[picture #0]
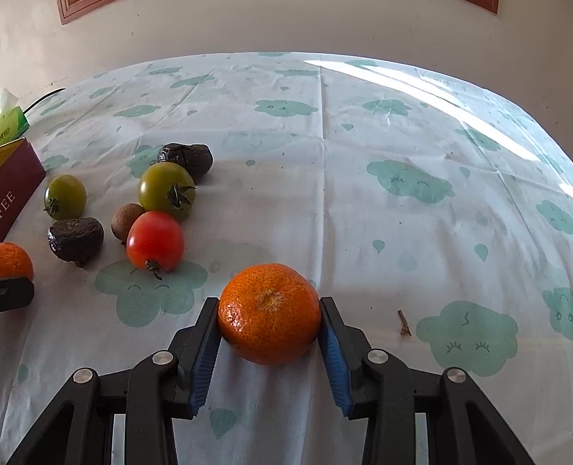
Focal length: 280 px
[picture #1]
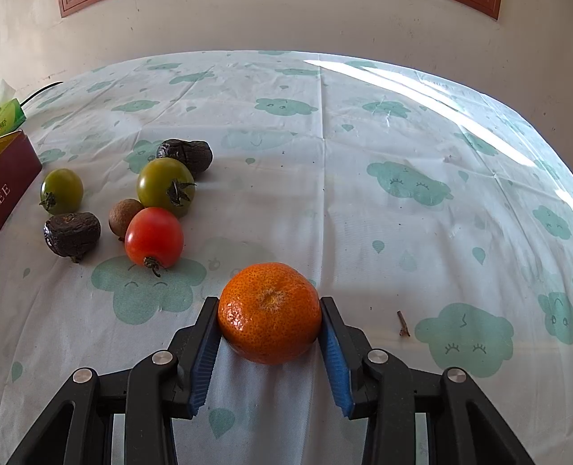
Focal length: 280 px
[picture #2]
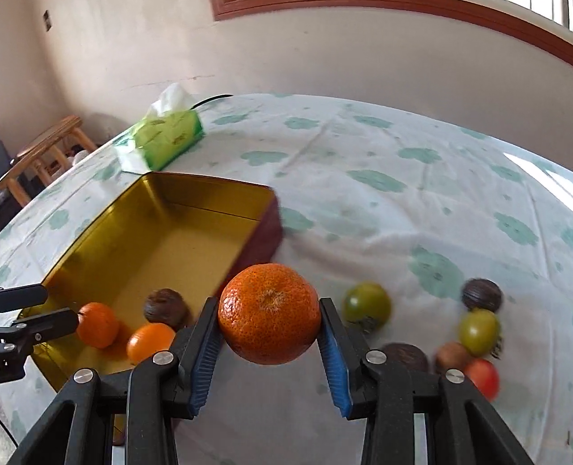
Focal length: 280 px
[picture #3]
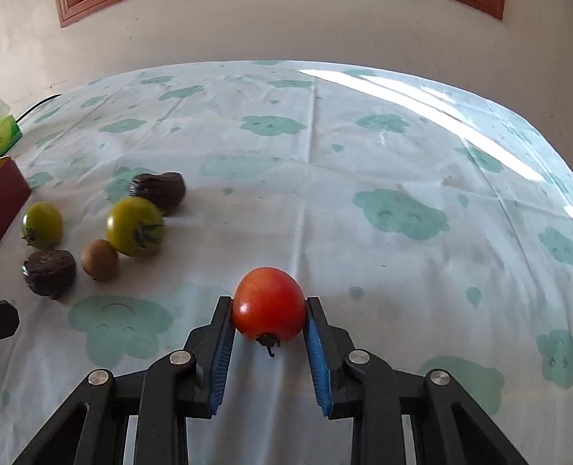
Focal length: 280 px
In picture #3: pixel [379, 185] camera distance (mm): 198
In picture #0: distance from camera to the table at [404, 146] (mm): 225
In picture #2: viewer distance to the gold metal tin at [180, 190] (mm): 291
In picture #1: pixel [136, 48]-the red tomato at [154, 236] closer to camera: red tomato at [154, 236]
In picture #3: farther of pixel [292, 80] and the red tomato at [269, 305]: pixel [292, 80]
